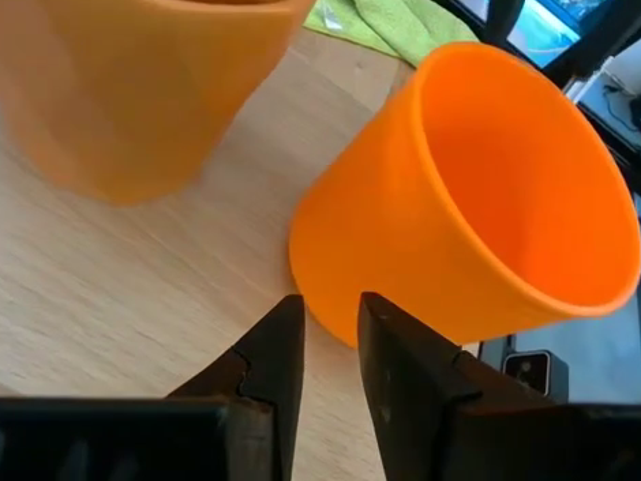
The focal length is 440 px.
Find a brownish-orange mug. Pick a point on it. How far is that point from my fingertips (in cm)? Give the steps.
Where the fingertips would meet: pixel (332, 317), depth ≈ 11.0 cm
Brownish-orange mug: pixel (510, 165), depth ≈ 16.8 cm
Ahead = object depth − fingertip depth = 16.8 − 11.0 = 5.8 cm
Right of the fingertips ≈ 7.4 cm
Down from the fingertips ≈ -4.8 cm
Distance = √(ahead² + right² + down²) = √(5.8² + 7.4² + (-4.8)²) = 10.6 cm
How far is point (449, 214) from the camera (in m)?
0.108
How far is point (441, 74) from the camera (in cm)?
13.9
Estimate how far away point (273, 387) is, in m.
0.062
